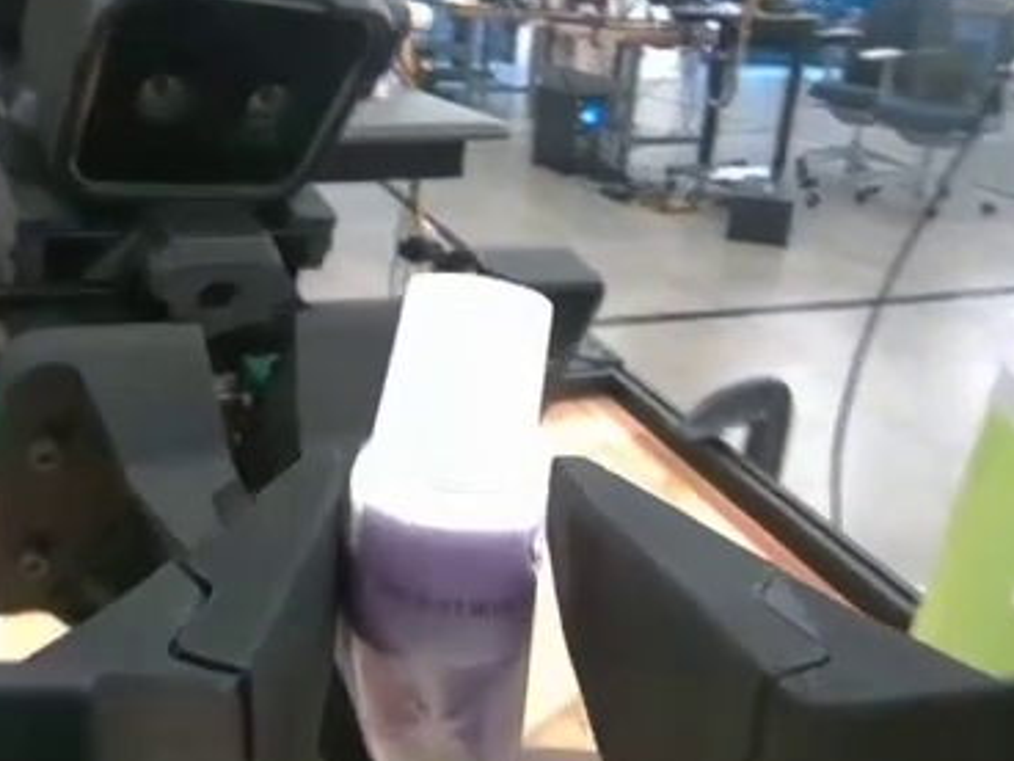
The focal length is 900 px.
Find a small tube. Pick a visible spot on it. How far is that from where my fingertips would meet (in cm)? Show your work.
Where the fingertips would meet: pixel (467, 485), depth ≈ 10.9 cm
Small tube: pixel (453, 461), depth ≈ 9.1 cm
Ahead = object depth − fingertip depth = 9.1 − 10.9 = -1.8 cm
Right of the fingertips ≈ -0.3 cm
Down from the fingertips ≈ -0.5 cm
Distance = √(ahead² + right² + down²) = √((-1.8)² + (-0.3)² + (-0.5)²) = 1.9 cm
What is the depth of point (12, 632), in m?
0.42
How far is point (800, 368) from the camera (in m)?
2.85
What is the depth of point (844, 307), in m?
3.40
